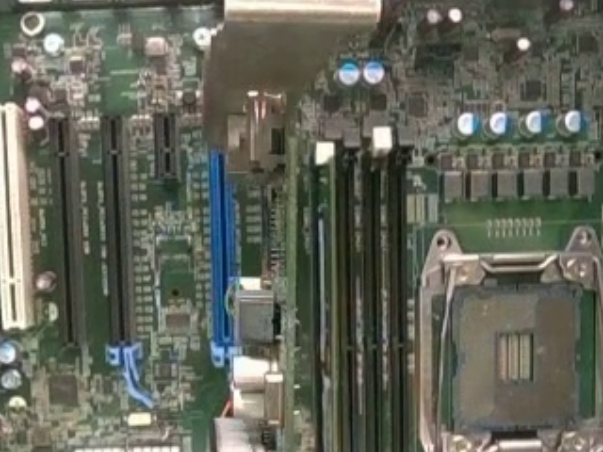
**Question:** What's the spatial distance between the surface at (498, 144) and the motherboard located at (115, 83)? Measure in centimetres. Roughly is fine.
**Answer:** 15cm

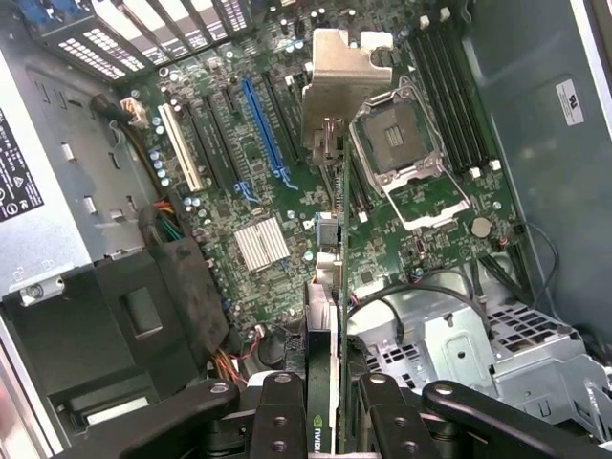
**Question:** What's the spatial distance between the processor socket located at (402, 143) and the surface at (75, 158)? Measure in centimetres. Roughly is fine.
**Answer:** 28cm

